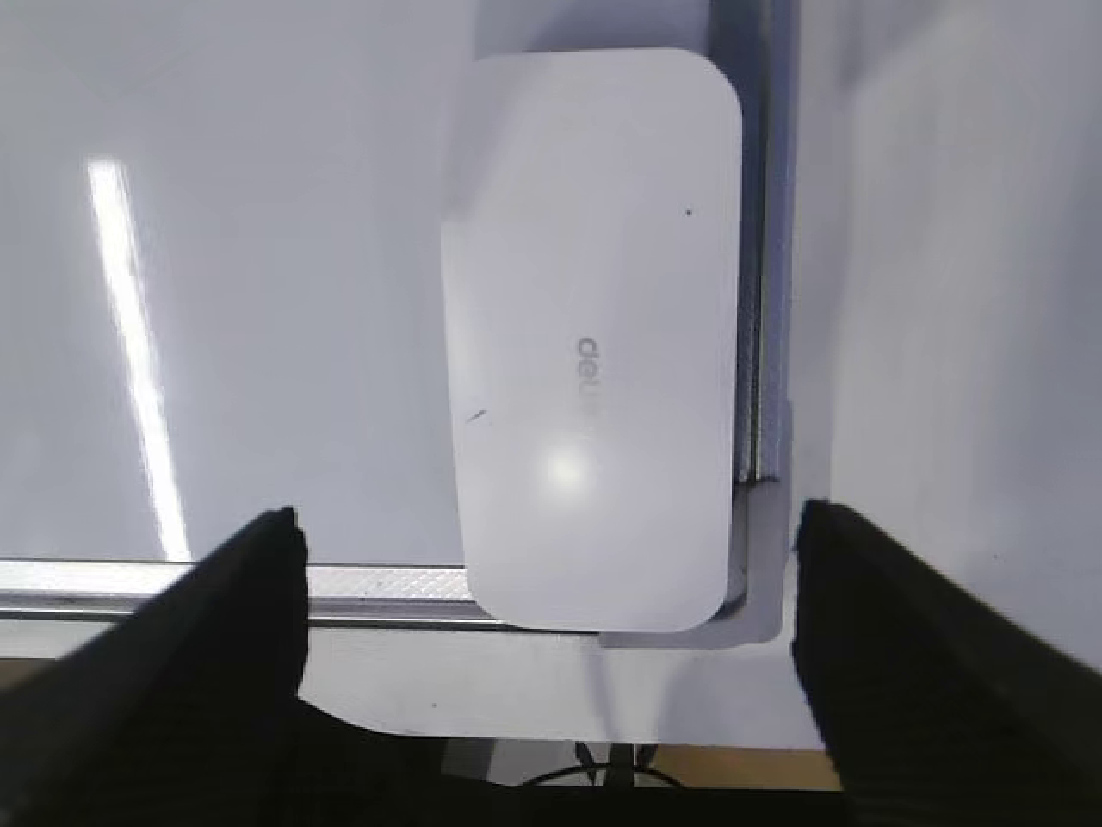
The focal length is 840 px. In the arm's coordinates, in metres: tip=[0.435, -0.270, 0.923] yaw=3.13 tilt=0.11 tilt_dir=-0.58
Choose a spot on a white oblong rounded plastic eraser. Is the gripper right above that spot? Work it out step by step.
White oblong rounded plastic eraser: pixel (594, 336)
Spot straight below the gripper: (569, 391)
Gap right in the image ≈ 0.005 m
Gap up in the image ≈ 0.012 m
Image right, in the arm's axes = (cos(yaw), sin(yaw)) = (cos(3.13), sin(3.13)) = (-1.000, 0.012)
Image up, in the arm's axes = (-sin(yaw), cos(yaw)) = (-0.012, -1.000)
Move = gap right · image right + gap up · image up = 0.005 · (-1.000, 0.012) + 0.012 · (-0.012, -1.000) = (-0.005, -0.012) m
Target = tip + move = (0.435, -0.270) + (-0.005, -0.012) = (0.430, -0.282) m
Distance to move = √((-0.005)² + (-0.012)²) = 0.013 m
Lined up (within 0.02 m)? 0.013 < 0.02, so yes
